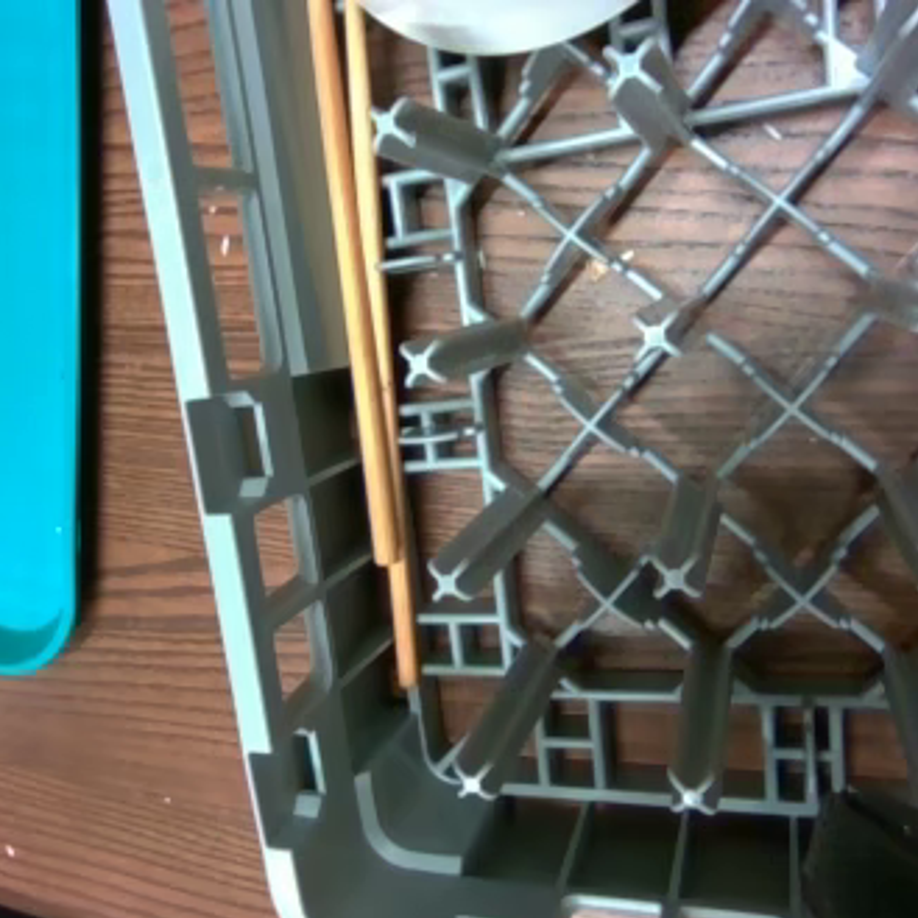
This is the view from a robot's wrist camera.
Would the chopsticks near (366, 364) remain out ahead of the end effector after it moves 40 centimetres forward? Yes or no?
No
